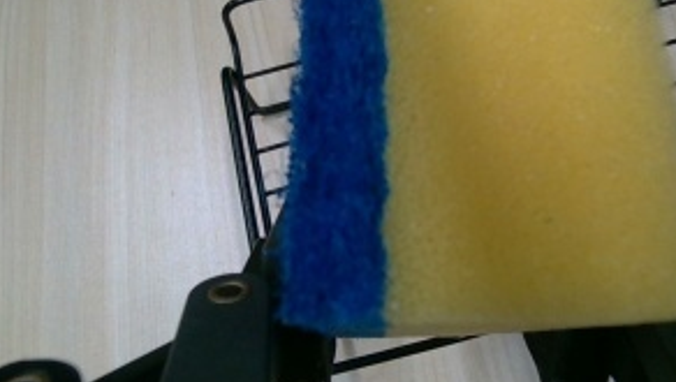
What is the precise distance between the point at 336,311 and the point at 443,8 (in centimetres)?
4.2

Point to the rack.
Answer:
(244, 126)

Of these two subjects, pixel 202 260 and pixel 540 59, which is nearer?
pixel 540 59

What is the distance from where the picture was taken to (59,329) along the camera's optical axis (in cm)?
23.0

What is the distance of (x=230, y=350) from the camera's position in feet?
0.212

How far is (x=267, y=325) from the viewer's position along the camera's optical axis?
2.72 inches

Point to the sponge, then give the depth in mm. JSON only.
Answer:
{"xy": [508, 114], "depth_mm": 64}

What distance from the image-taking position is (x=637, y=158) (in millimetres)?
63

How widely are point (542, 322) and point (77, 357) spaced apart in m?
0.221

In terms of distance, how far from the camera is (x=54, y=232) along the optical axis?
246 mm

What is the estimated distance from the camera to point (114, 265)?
0.236 meters

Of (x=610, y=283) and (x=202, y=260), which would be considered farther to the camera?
(x=202, y=260)

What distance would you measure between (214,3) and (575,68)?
245 millimetres

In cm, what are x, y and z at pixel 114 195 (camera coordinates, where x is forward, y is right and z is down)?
(24.6, -10.5, 0.2)

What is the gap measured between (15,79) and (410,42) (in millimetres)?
282

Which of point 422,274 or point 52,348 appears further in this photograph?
point 52,348

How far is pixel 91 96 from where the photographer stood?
0.267 meters

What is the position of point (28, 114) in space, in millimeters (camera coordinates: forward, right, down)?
(270, -160, -40)

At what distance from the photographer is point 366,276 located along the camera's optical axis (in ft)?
0.201
